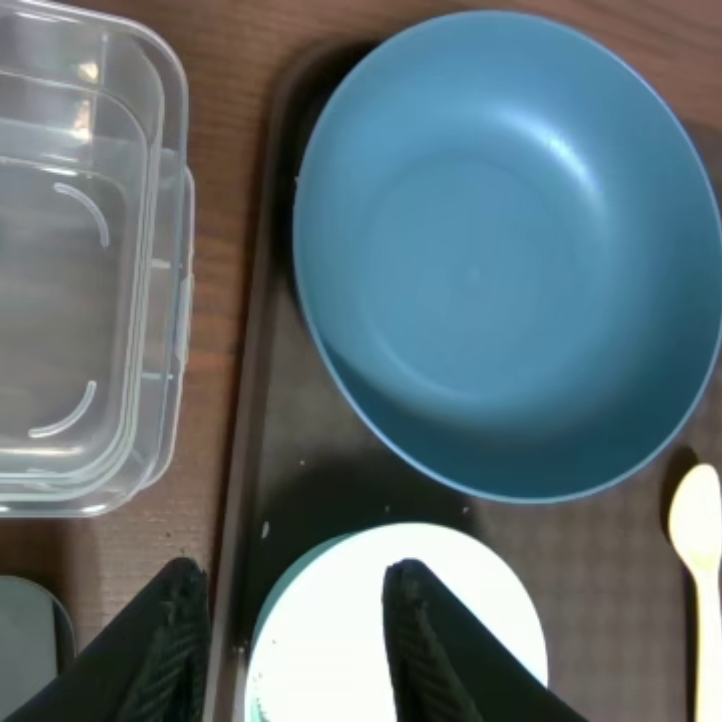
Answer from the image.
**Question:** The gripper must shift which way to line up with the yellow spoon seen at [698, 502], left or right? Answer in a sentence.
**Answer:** In this image, the yellow spoon seen at [698, 502] sits on the gripper's right.

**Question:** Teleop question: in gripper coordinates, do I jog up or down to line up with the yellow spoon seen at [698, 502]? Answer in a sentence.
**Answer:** For pointing at the yellow spoon seen at [698, 502], the required vertical shift in the tool frame is down.

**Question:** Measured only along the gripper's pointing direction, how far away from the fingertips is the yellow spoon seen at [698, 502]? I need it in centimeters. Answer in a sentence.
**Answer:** In the pointing direction, the distance still to close between the jaws and the yellow spoon seen at [698, 502] is 19.1 cm.

